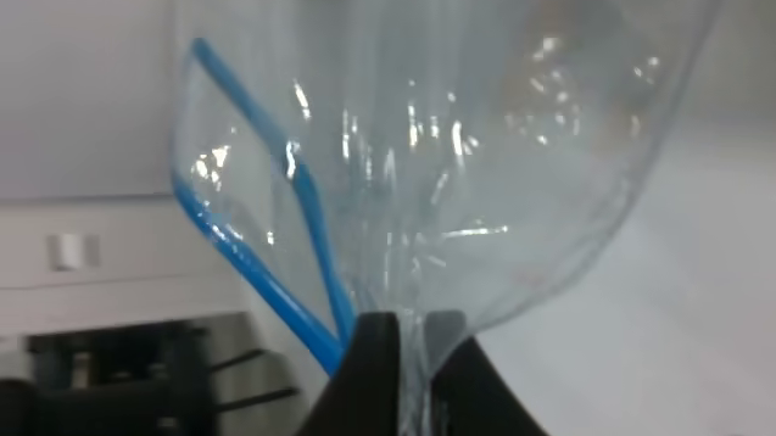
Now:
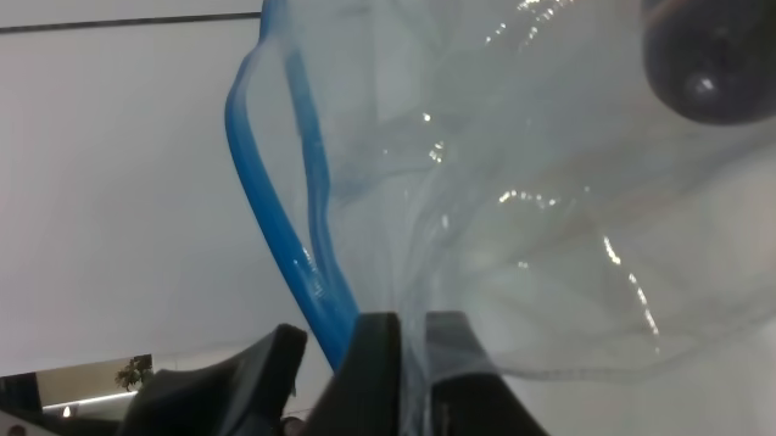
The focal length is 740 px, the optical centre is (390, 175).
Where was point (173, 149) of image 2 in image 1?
out of view
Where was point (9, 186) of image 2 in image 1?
out of view
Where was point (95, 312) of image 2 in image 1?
out of view
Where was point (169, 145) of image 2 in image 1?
out of view
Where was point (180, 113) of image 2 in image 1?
out of view
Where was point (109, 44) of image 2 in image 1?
out of view
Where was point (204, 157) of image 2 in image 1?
out of view
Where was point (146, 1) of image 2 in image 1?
out of view
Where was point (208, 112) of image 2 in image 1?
out of view
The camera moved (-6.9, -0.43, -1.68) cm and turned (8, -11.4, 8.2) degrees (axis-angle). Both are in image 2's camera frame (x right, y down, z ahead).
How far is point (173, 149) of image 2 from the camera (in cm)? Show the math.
In image 1: out of view, so can't triangulate
Depth ≈ 67.4 cm
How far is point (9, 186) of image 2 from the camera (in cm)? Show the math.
In image 1: out of view, so can't triangulate
Depth ≈ 65.4 cm
